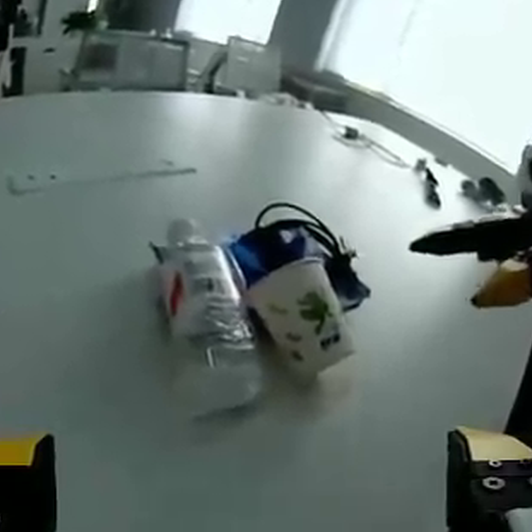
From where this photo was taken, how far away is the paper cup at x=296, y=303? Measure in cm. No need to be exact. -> Maybe 26cm.
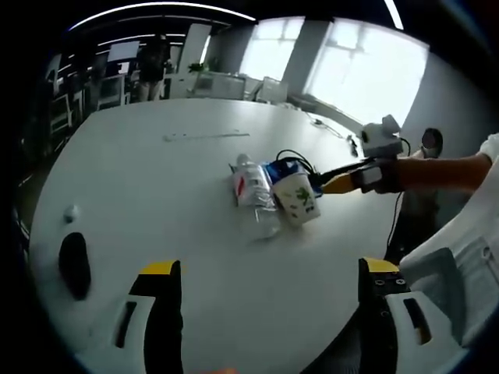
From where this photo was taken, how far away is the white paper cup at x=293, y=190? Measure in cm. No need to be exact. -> Maybe 27cm.
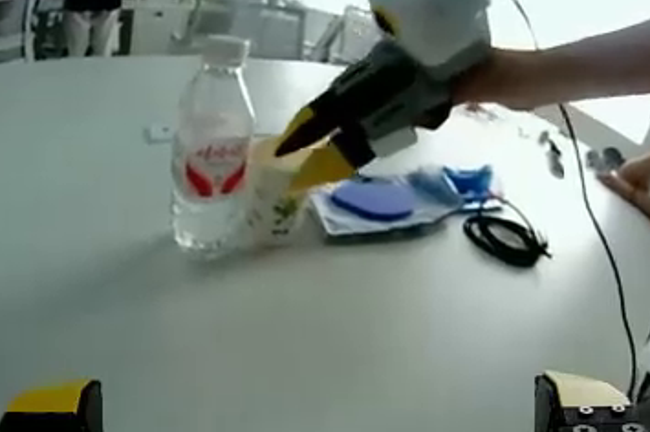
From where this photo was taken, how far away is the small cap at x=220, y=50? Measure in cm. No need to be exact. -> Maybe 23cm.
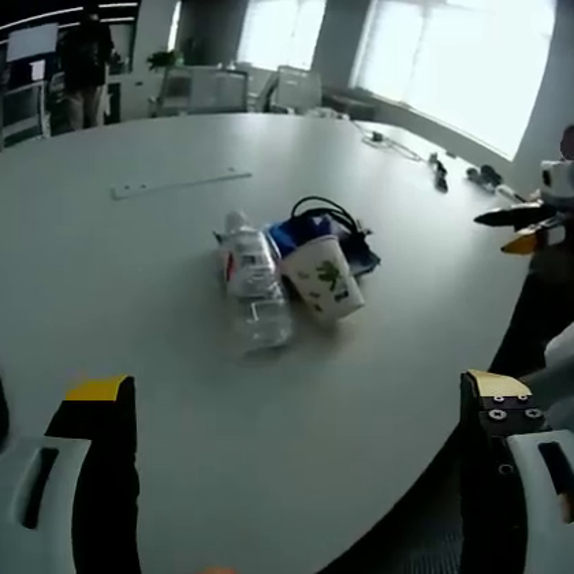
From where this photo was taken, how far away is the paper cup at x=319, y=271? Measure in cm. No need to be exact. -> Maybe 29cm.
